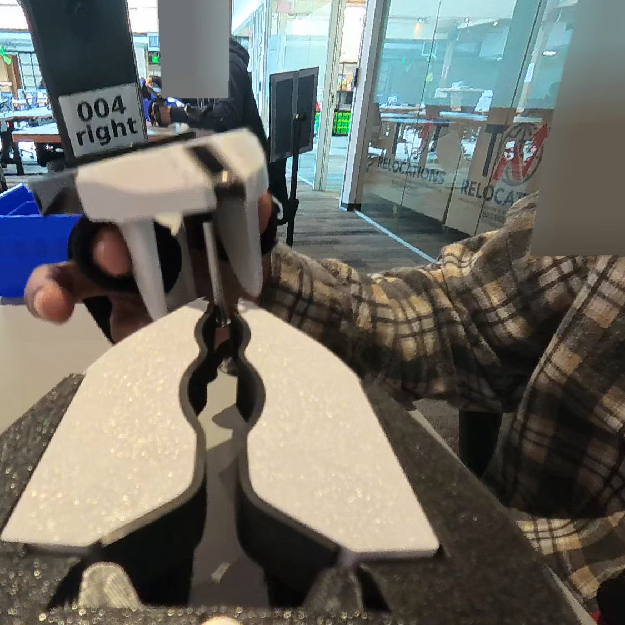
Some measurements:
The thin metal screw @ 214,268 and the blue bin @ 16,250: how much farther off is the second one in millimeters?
309
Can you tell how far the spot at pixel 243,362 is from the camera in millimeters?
98
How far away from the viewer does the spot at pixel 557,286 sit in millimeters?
365
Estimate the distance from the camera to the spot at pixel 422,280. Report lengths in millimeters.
409
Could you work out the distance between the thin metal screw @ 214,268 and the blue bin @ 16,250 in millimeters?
440
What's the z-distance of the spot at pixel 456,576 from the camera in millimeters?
64
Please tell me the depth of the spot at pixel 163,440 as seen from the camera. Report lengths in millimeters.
74
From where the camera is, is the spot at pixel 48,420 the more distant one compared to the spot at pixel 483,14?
Nope.
